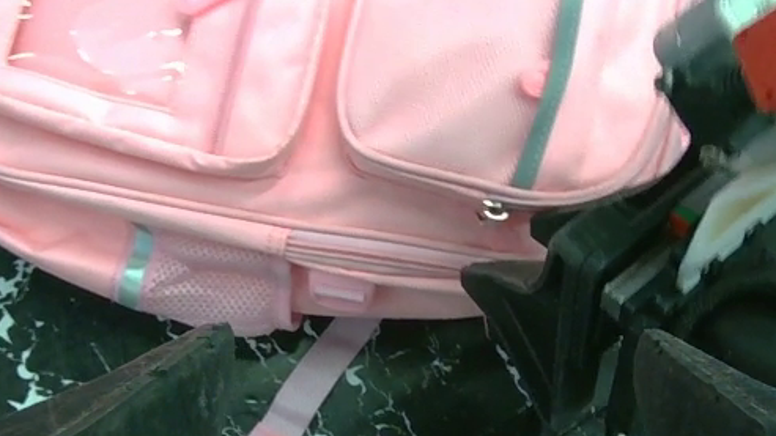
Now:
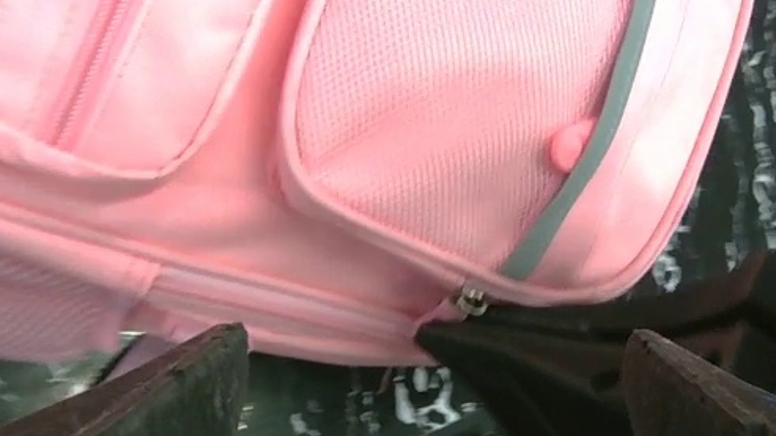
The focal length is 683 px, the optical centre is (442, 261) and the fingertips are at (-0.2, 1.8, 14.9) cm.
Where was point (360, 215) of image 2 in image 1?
[398, 160]
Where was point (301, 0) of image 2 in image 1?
[342, 40]
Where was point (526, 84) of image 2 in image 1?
[493, 46]
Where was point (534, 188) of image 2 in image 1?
[518, 116]
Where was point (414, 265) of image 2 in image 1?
[444, 190]
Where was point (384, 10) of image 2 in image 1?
[389, 29]
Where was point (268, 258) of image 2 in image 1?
[359, 216]
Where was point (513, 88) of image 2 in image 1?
[484, 51]
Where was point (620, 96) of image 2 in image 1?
[569, 36]
